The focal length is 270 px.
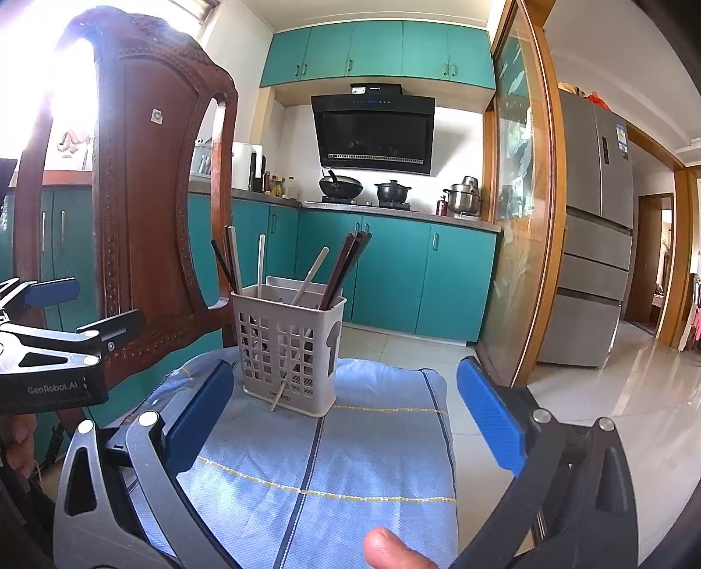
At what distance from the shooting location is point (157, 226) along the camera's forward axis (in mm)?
309

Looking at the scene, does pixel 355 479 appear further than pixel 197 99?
No

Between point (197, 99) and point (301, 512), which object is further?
point (197, 99)

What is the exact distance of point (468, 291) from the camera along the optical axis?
154.3cm

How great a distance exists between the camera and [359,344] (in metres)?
1.564

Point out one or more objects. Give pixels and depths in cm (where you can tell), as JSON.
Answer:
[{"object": "blue cloth", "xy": [316, 464], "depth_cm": 25.0}, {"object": "black range hood", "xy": [375, 131], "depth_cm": 176.4}, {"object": "steel fridge", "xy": [596, 245]}]

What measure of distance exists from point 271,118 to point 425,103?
4.165ft

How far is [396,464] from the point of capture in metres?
0.255

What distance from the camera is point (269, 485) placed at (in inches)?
8.25

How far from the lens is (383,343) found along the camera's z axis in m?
1.609

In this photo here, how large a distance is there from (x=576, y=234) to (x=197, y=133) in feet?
5.926

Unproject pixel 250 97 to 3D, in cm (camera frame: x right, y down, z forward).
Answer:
(-75.0, -145.3, 161.9)

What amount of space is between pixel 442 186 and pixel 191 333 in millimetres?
2023

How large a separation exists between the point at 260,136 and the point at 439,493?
220.6cm

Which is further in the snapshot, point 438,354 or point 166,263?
point 438,354

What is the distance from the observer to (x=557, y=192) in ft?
2.799

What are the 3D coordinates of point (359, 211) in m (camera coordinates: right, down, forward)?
(0.071, -0.453, 1.614)

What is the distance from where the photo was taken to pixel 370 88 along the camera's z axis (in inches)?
63.68
